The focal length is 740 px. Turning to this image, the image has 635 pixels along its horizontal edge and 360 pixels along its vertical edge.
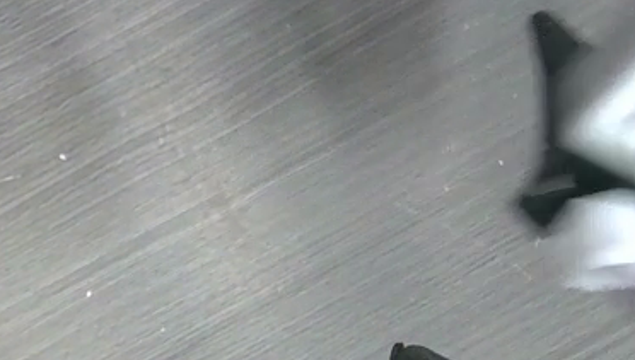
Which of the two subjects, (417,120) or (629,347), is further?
(629,347)

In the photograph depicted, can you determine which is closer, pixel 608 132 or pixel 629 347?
pixel 608 132

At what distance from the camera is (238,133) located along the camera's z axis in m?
0.380

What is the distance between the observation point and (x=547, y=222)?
10.37 inches

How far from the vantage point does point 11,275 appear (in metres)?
0.352

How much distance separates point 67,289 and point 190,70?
0.128 metres

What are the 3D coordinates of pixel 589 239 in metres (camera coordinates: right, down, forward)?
(0.068, 0.016, 0.202)

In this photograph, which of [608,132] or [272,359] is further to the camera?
[272,359]

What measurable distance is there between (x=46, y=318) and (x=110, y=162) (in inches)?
3.48

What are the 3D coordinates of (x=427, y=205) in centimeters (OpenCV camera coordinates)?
(5.9, 1.5, 42.7)

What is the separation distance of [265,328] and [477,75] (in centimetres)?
17.6

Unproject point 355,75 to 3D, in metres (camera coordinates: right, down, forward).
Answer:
(0.018, -0.052, 0.397)

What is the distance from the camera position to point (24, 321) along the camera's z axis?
1.177ft

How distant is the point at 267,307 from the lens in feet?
1.331

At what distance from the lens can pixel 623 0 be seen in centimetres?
44.3

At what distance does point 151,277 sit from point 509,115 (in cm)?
21.4

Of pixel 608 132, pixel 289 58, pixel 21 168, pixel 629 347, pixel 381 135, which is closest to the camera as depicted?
pixel 608 132

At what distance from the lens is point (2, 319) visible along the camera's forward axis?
354 millimetres

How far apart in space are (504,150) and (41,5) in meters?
0.258

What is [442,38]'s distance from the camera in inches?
16.13

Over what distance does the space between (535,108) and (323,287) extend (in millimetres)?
151

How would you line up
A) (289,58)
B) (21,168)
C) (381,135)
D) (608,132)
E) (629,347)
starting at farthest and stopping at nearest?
1. (629,347)
2. (381,135)
3. (289,58)
4. (21,168)
5. (608,132)

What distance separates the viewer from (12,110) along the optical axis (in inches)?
13.32
